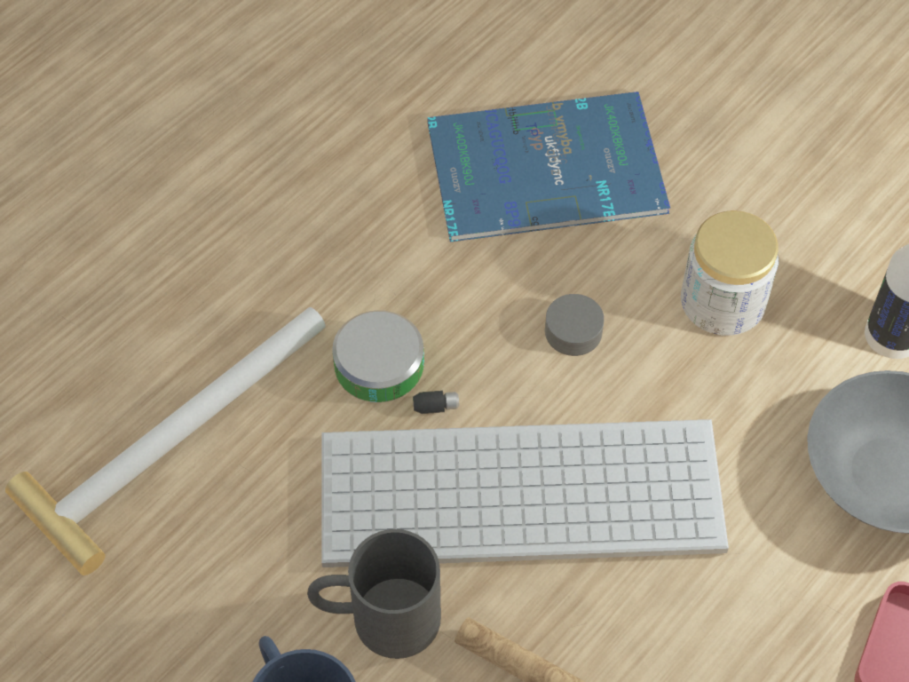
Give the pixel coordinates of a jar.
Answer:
[730,273]

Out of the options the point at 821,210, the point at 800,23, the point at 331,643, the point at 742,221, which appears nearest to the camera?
the point at 331,643

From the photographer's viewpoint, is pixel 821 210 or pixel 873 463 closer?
pixel 873 463

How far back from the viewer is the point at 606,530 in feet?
4.981

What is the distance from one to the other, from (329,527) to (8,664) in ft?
0.977

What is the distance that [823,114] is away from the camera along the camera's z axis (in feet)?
5.861

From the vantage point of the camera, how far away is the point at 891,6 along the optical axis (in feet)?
6.117

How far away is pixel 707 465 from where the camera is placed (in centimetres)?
155.2

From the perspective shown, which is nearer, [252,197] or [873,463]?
[873,463]

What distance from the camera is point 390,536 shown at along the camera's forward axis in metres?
1.434

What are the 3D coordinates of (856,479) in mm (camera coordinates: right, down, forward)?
(364, 125, 1559)

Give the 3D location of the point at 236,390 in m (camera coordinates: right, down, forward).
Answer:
(-0.202, 0.046, 1.591)

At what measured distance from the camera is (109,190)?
1.736m

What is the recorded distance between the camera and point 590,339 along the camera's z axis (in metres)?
1.614

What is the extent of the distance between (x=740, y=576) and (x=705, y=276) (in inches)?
10.85

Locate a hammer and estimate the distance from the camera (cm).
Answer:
(150, 448), 155.4 cm

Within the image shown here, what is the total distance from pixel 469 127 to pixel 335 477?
0.423 meters

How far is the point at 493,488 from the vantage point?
154.3cm

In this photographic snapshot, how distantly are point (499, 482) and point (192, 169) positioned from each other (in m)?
0.476
